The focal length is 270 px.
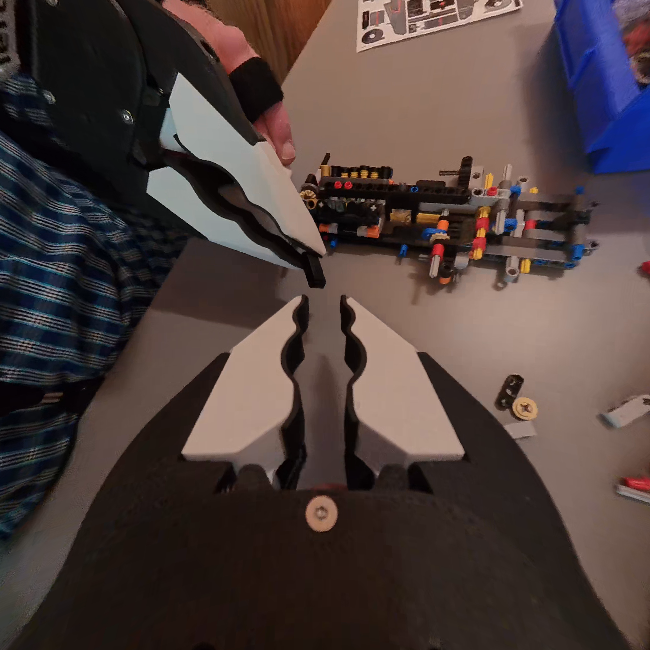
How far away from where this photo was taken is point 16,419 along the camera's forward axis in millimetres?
186

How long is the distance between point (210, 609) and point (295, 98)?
15.50 inches

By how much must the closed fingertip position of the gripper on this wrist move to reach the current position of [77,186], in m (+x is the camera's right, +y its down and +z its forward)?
(-0.226, -0.112, 0.096)

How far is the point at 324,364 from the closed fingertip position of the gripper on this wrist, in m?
0.066

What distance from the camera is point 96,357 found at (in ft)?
0.746

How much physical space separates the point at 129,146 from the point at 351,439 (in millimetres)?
176

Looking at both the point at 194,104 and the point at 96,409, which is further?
the point at 96,409

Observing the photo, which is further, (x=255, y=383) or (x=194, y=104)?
(x=194, y=104)

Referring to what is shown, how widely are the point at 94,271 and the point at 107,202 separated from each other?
0.341 feet

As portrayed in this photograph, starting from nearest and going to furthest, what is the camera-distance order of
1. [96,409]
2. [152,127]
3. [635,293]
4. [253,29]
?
[152,127]
[635,293]
[96,409]
[253,29]

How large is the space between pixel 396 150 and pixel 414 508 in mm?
281

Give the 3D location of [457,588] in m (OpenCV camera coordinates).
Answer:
(0.020, 0.040, 0.041)

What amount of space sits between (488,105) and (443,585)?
0.330 metres

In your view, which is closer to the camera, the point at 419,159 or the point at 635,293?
the point at 635,293

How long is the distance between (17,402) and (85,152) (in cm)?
16.8

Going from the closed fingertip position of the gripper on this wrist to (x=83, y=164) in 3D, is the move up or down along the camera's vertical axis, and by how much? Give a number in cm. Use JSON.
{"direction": "up", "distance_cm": 13.5}

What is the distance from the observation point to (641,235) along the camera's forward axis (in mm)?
179

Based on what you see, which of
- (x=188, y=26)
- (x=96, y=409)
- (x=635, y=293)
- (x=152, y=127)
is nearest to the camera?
(x=188, y=26)

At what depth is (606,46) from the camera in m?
0.169

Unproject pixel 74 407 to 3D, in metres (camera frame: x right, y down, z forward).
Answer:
(-0.209, 0.069, 0.228)

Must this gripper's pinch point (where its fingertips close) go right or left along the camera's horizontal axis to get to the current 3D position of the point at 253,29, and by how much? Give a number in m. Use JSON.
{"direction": "left", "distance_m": 0.126}

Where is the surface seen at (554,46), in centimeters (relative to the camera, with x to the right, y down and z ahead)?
(20.4, -24.8, 24.3)

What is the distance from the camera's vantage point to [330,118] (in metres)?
0.281

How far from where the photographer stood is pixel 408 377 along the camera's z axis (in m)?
0.084

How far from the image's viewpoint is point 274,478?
18.1 centimetres

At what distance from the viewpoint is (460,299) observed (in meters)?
0.194

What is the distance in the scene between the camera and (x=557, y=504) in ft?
0.487
